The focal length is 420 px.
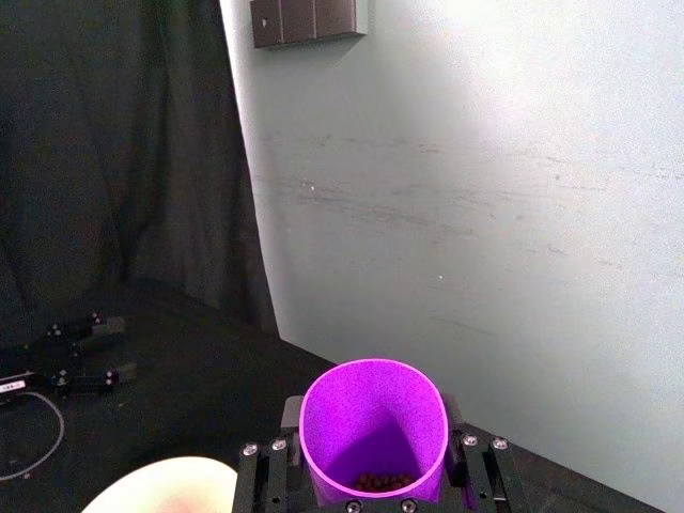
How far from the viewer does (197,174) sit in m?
0.961

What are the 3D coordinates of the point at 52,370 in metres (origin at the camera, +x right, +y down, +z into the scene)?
(-0.297, 0.117, 0.429)

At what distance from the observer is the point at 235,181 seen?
3.134 feet

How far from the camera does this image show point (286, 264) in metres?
1.079

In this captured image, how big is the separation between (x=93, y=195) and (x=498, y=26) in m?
0.803

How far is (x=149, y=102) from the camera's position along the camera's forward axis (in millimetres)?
874

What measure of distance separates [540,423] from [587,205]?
16.31 inches

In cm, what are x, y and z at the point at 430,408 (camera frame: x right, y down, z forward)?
(3.2, 5.6, 15.4)

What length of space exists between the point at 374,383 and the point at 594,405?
704mm

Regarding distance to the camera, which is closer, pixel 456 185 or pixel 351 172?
pixel 456 185

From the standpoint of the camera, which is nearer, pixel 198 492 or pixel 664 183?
pixel 198 492

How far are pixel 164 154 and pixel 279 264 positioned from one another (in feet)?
1.245

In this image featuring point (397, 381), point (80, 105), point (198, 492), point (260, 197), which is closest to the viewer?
point (397, 381)

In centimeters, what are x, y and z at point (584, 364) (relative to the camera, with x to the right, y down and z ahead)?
(39.9, 17.8, 68.7)

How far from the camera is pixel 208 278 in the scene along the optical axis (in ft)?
3.394

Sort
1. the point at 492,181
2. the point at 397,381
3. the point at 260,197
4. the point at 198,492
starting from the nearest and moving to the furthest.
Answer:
the point at 397,381 → the point at 198,492 → the point at 492,181 → the point at 260,197

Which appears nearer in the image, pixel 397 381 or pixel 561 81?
pixel 397 381

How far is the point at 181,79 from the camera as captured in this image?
896mm

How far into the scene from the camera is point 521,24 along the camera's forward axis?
23.53 inches

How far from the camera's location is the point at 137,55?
0.841m

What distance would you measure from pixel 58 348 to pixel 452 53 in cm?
68.0

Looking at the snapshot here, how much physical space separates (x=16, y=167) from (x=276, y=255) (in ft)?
1.850

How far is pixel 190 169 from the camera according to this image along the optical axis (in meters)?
0.954
